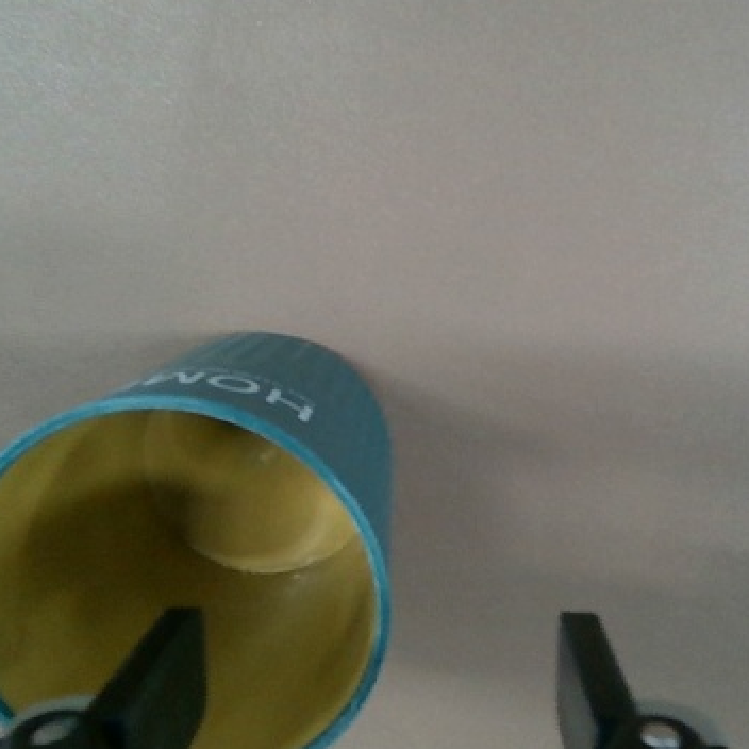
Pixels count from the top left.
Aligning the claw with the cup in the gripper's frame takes 0.05 m left and 0.01 m up.
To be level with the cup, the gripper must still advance 0.08 m.
